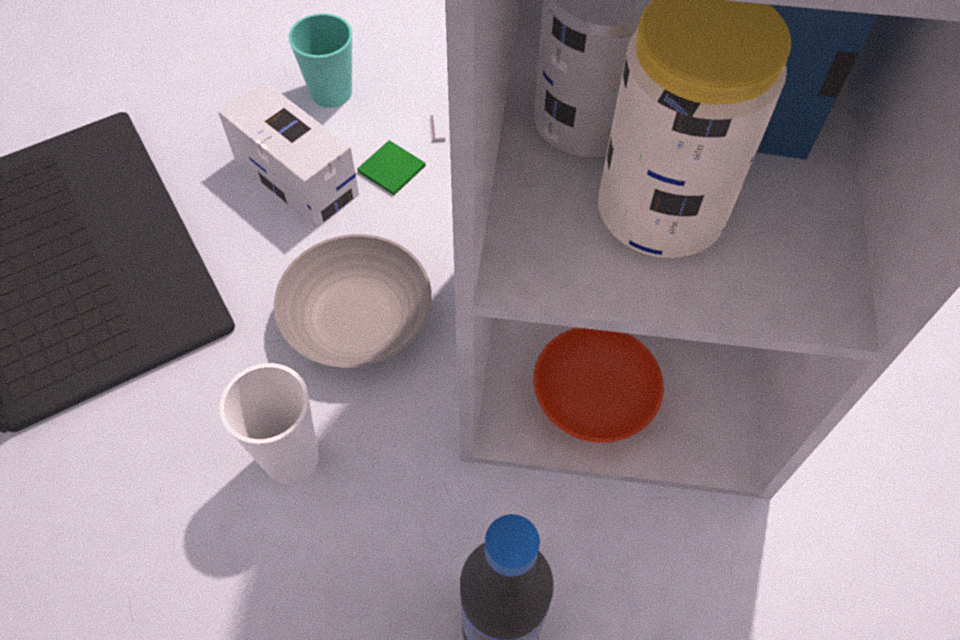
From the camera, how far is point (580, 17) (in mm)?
492

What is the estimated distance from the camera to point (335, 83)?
918 millimetres

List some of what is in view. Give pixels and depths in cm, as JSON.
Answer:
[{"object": "cup", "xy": [327, 69], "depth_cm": 89.5}, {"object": "bowl", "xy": [598, 384], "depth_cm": 76.4}]

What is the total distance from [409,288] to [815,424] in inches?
14.95

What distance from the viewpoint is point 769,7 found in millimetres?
443

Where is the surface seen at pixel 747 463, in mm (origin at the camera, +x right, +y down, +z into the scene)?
(225, 121, 731)

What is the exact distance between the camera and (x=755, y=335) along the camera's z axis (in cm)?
51.4

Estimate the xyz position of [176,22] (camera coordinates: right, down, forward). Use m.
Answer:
(-0.356, -0.349, 1.019)

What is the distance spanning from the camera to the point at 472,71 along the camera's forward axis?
0.361 metres

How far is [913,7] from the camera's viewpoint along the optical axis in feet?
1.015

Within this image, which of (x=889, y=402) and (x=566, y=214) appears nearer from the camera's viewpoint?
(x=566, y=214)

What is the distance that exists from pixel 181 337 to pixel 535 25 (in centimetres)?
41.6

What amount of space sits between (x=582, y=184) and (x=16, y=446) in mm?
536

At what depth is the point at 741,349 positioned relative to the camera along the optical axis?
0.787 metres

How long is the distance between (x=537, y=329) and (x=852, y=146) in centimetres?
31.5

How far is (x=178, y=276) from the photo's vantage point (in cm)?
82.2

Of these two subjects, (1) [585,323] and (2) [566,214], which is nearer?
(1) [585,323]

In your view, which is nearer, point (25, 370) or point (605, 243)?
point (605, 243)
